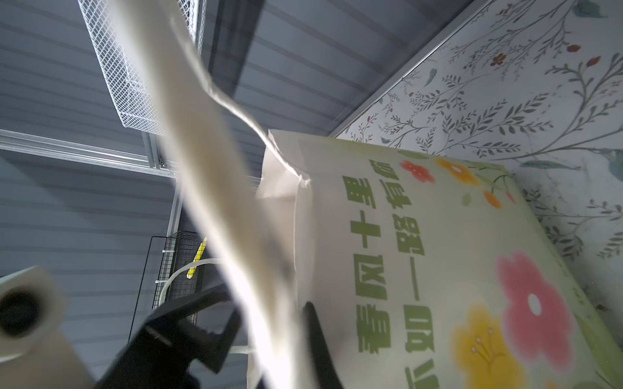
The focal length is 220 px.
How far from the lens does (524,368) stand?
0.438 feet

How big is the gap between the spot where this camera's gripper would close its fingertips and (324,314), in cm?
1.7

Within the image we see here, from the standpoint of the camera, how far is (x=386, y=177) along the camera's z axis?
158 millimetres

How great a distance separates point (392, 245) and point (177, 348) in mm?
172

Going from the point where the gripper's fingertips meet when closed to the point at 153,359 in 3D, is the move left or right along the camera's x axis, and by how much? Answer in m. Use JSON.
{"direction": "left", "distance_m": 0.099}

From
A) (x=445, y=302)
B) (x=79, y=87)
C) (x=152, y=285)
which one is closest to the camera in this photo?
(x=445, y=302)

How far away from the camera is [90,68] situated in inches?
17.34

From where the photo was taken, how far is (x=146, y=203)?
764 millimetres

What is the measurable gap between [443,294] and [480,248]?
53 millimetres

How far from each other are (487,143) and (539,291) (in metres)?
0.183

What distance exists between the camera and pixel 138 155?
0.761 meters

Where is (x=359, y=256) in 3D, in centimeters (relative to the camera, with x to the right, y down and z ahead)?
(3.3, 3.5, 12.2)

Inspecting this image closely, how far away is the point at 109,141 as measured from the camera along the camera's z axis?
68.9 centimetres

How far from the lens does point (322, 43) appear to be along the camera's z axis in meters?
0.400

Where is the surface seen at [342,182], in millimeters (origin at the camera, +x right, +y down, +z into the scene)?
(27, -4, 140)

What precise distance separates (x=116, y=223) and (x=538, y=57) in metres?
1.009

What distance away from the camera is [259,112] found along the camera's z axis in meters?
0.568

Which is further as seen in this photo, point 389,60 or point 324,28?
point 389,60

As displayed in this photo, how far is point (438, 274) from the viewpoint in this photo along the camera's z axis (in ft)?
0.438

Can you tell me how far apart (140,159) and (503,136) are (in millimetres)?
951

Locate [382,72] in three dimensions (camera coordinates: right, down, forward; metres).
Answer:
(0.173, -0.232, 0.460)

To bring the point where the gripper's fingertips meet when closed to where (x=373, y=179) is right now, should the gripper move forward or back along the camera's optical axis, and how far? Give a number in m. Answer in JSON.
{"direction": "forward", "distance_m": 0.058}

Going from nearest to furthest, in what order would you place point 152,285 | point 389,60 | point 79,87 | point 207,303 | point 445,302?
point 445,302, point 207,303, point 389,60, point 79,87, point 152,285

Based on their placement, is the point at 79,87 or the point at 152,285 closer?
the point at 79,87

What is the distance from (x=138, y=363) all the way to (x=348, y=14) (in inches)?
18.34

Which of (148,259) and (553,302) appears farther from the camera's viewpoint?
(148,259)

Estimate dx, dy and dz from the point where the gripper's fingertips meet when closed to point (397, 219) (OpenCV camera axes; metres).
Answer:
(0.063, -0.033, 0.045)
